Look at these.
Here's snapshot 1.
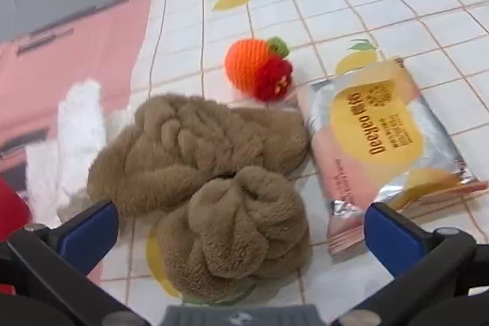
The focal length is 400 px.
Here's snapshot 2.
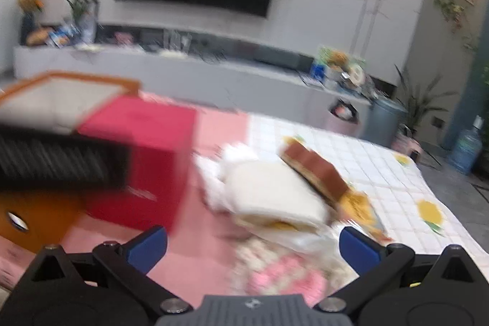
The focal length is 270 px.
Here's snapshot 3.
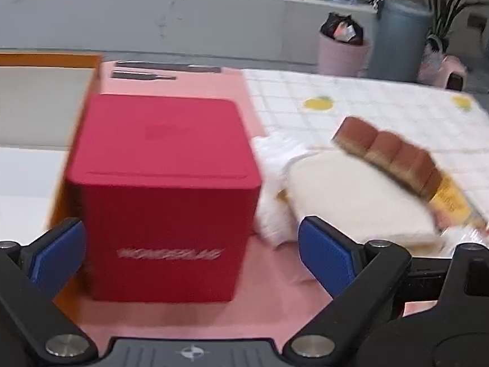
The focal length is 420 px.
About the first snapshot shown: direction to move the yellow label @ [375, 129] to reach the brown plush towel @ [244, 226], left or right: left
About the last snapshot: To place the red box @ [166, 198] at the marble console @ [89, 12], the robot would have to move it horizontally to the left in the image.
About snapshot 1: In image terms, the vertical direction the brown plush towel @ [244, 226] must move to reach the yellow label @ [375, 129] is up.
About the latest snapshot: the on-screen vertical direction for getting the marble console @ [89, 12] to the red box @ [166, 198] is down
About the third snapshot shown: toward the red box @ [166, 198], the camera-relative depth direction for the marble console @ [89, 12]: closer
